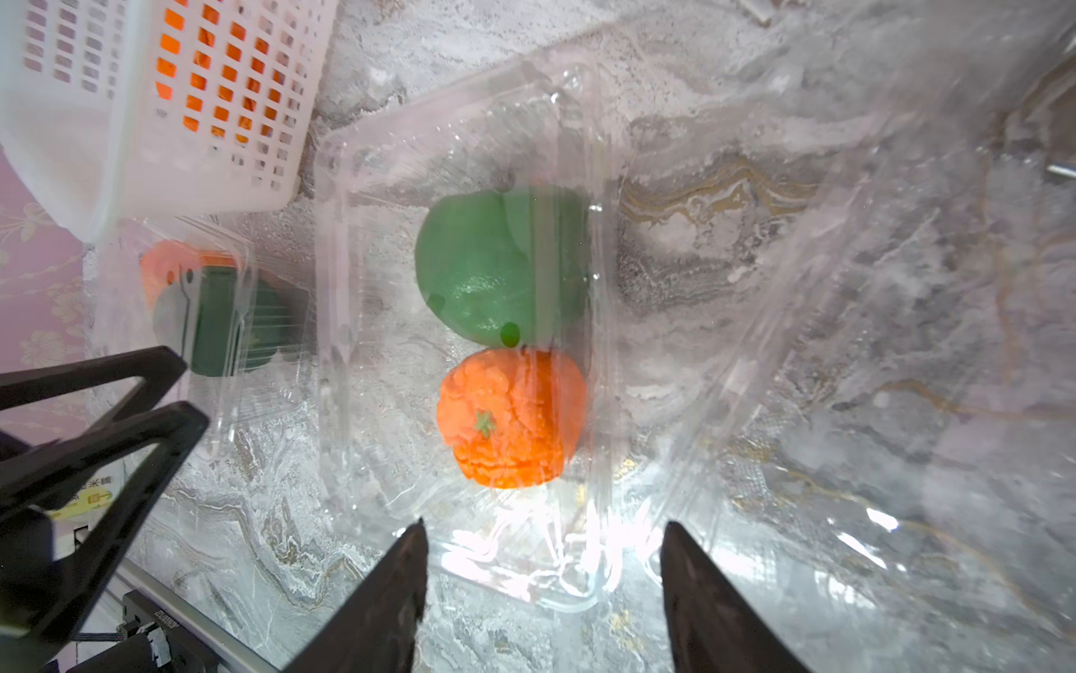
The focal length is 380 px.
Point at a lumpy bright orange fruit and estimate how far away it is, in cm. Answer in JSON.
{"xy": [513, 396], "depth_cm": 14.5}
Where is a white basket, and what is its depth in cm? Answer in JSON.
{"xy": [158, 96], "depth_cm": 18.1}
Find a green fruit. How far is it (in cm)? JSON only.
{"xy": [502, 248], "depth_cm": 13.9}
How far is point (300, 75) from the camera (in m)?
0.246
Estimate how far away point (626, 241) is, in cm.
17.4
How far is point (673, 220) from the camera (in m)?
0.165
